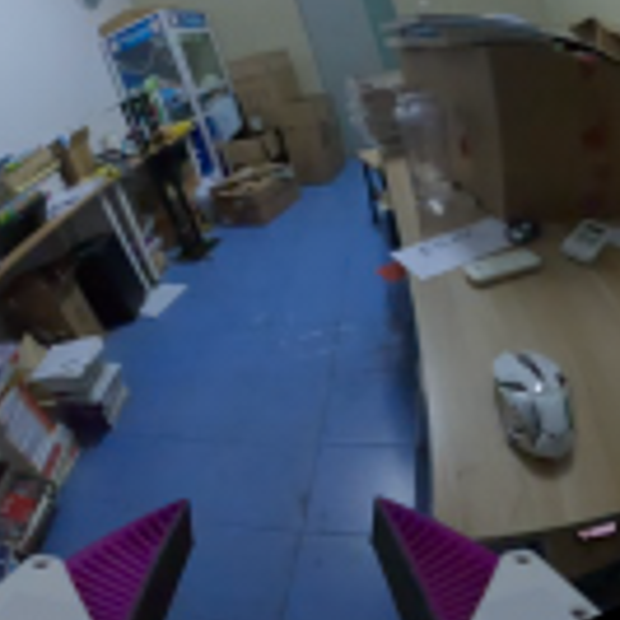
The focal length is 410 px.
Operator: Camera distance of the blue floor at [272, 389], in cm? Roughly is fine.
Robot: 147
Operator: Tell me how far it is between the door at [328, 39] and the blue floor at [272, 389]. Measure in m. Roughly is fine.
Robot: 3.31
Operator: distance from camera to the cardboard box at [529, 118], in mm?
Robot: 513
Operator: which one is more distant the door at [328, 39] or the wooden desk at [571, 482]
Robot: door
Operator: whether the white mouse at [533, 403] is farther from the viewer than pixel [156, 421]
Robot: no
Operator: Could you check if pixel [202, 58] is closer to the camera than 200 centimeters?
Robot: no
